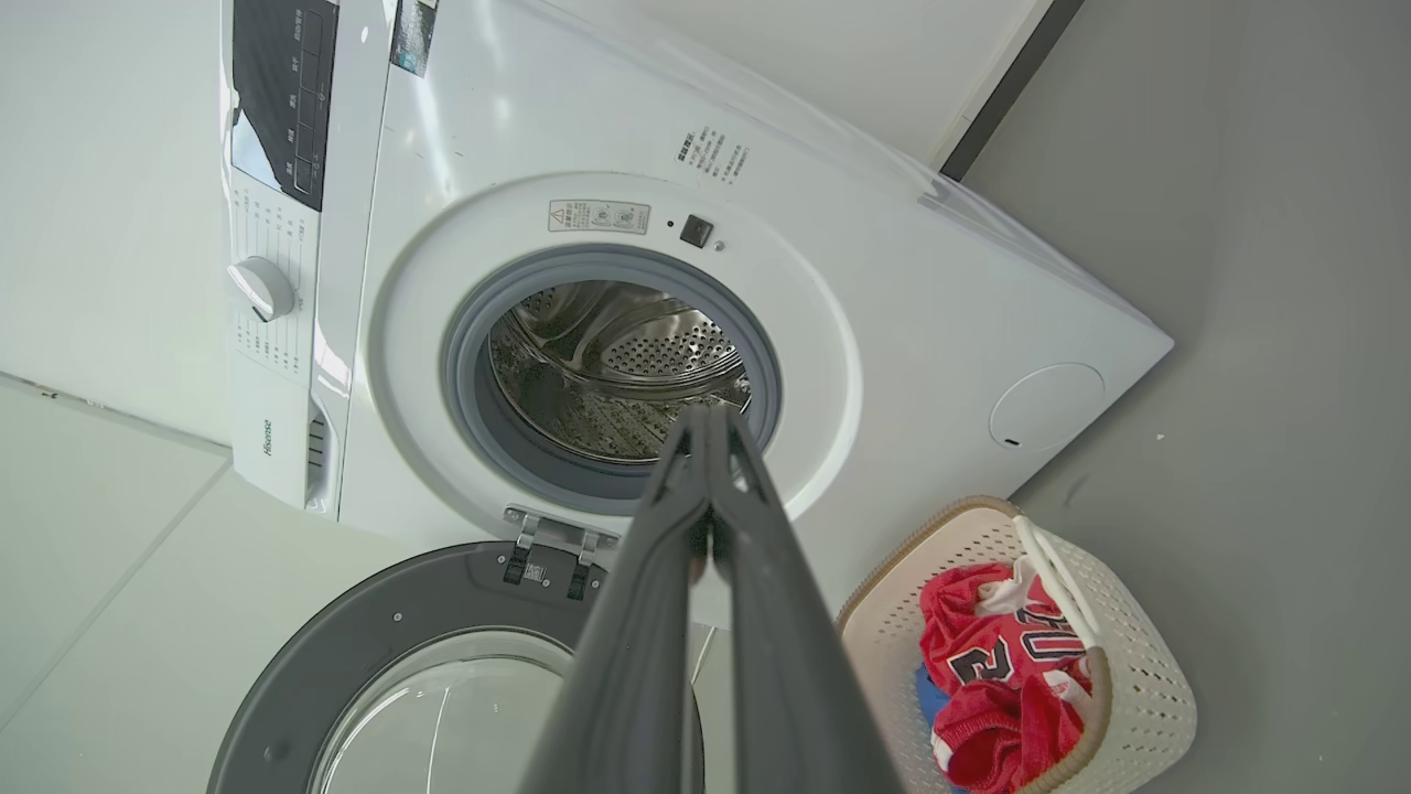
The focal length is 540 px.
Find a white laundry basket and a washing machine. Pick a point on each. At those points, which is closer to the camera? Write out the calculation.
White laundry basket: pixel (1139, 735), depth ≈ 35.7 cm
Washing machine: pixel (570, 240), depth ≈ 45.6 cm
Depths: 35.7 < 45.6
Closer: white laundry basket
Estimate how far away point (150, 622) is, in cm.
103.9
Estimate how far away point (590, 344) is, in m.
0.963
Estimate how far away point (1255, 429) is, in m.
0.441
